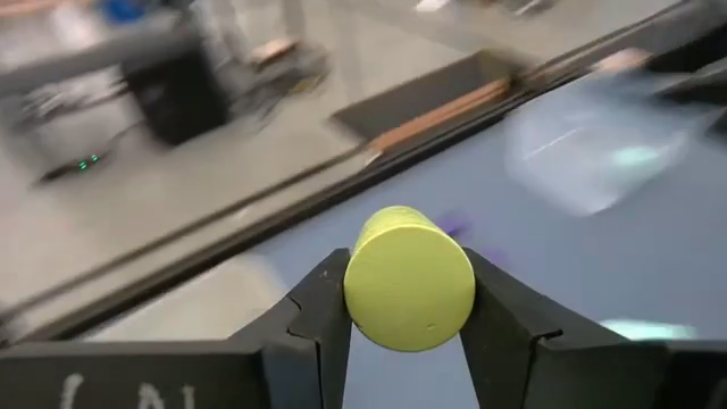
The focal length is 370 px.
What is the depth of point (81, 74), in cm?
196.4
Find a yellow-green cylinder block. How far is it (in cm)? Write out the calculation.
Position in the image: (410, 278)
Edges: (364, 334), (447, 234)
Size in pixels = √((447 - 364)² + (334 - 234)²) = 130 px
True size ≈ 3.1 cm
Distance from the camera = focal length · true size / size in pixels = 370 · 3.1 / 130 = 8.8 cm
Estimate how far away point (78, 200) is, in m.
1.882
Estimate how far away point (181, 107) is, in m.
2.117
